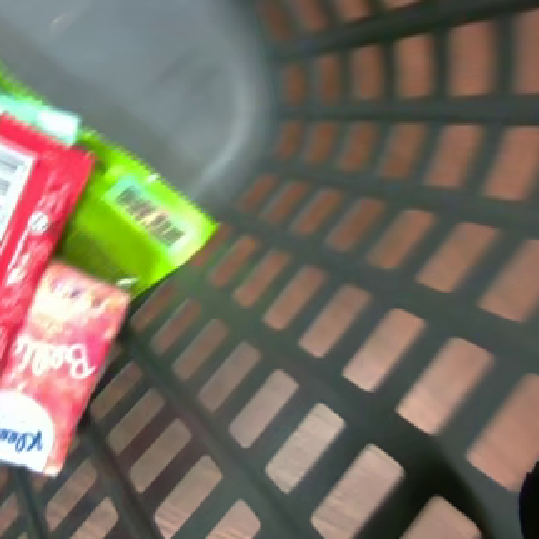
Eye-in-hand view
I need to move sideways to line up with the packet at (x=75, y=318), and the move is 2.5 inches to the left.
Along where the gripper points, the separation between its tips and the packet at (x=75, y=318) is 3.9 inches.
